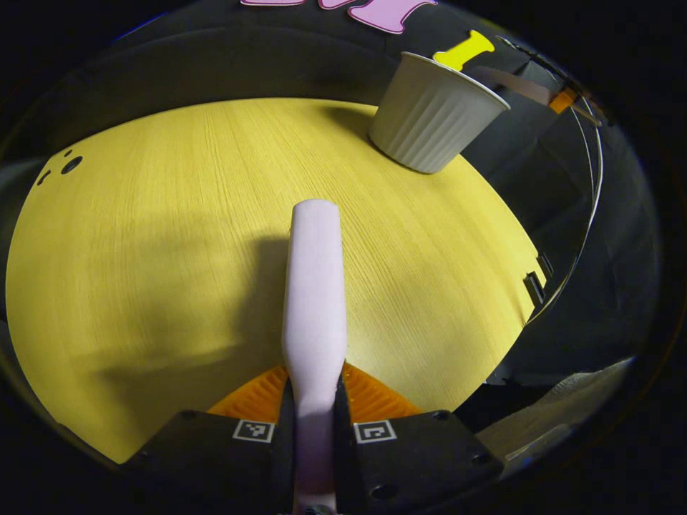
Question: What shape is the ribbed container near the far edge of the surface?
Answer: Round and tapered, like a cup

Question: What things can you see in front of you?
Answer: A wooden surface, a ribbed container, a pale handle, gripper fingers and cables

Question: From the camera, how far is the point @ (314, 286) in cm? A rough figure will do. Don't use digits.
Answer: Eleven centimetres.

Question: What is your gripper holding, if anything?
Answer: A long pale pink or lilac handle

